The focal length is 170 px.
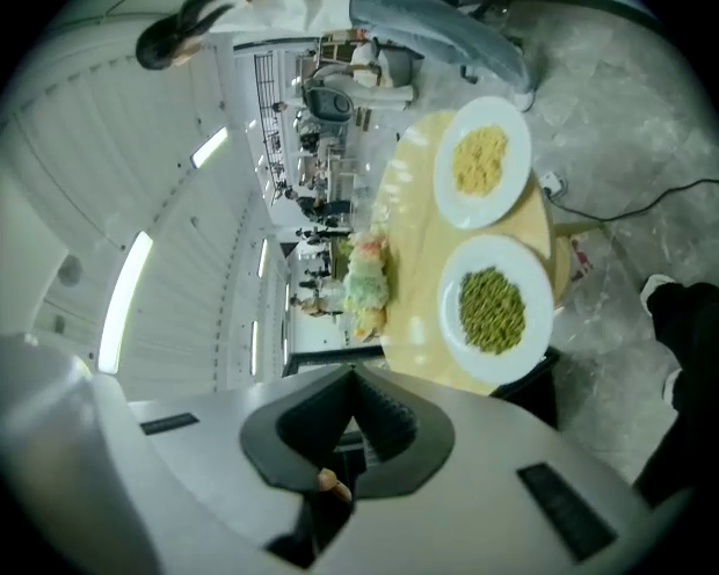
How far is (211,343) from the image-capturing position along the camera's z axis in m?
2.36

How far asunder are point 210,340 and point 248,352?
1510mm

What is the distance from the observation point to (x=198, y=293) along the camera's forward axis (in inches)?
84.91

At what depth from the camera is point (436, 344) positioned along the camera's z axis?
26.6 centimetres

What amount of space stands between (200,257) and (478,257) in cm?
337.9

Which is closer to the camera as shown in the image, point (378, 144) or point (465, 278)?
point (465, 278)

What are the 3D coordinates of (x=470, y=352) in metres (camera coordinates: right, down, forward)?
(0.133, 0.079, 0.185)

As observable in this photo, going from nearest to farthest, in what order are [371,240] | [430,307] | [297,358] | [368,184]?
[430,307] < [371,240] < [297,358] < [368,184]

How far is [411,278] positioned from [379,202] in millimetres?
296

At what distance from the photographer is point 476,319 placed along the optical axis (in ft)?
0.59

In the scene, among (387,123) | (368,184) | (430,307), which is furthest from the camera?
(368,184)

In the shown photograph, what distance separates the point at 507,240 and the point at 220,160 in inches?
168.99

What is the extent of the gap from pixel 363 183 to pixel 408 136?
3.23 meters

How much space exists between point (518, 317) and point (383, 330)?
0.43 metres

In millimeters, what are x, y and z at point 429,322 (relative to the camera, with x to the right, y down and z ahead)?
(120, 61, 286)

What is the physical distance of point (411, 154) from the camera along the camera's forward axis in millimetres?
298

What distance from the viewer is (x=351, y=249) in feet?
1.58

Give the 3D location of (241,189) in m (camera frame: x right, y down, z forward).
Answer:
(-2.852, -2.368, 3.422)

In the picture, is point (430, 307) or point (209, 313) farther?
point (209, 313)

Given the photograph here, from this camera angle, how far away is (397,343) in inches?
17.10

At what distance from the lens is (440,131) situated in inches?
7.81

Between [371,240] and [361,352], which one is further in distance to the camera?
[361,352]

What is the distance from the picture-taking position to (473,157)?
15.3 centimetres
